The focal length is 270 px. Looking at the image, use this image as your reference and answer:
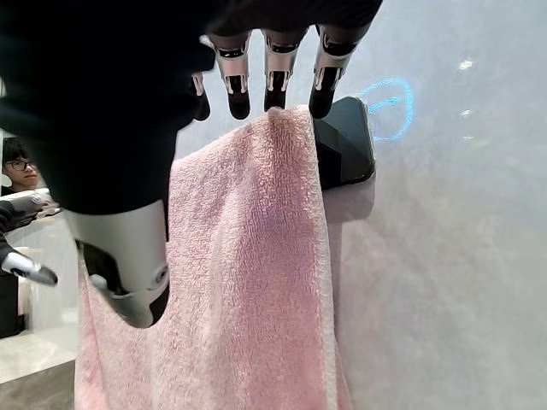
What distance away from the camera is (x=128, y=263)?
66 mm

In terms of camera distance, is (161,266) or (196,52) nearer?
(196,52)

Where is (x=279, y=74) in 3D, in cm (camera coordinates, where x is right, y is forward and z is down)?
(1.0, 15.3, -8.1)

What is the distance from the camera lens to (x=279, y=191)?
17.5 centimetres

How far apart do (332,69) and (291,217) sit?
0.084 metres

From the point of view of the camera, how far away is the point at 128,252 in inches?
2.56

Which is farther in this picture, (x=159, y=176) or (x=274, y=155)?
(x=274, y=155)

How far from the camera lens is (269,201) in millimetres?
176

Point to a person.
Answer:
[20, 166]

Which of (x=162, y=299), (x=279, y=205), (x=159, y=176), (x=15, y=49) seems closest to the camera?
(x=15, y=49)

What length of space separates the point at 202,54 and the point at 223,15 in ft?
0.036

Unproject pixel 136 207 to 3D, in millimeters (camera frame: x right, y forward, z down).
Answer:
(-27, 59, -2)

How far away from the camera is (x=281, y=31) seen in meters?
0.081

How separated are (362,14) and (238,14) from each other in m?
0.036

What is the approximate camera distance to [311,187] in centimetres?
16.8

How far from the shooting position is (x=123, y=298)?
72 millimetres

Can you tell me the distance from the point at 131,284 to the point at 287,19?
8.1cm

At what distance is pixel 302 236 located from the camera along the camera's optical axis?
17.1 centimetres
